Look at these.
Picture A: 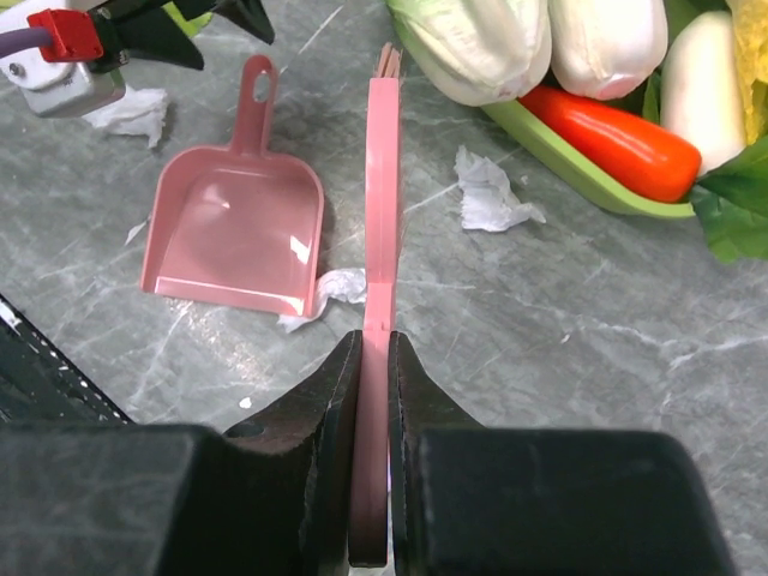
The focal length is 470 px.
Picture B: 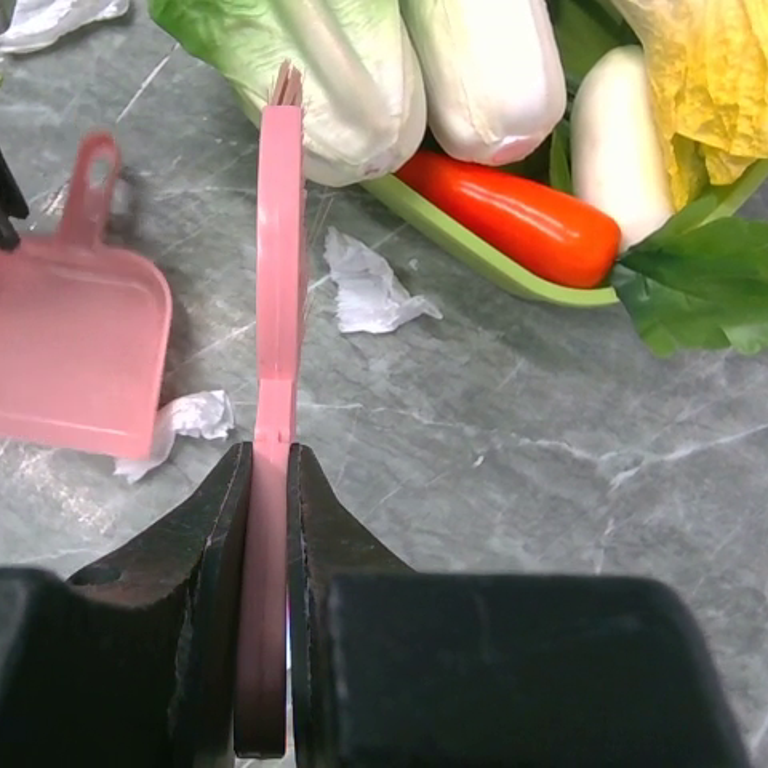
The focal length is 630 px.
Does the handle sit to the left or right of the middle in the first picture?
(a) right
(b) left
b
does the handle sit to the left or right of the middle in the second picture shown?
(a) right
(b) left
b
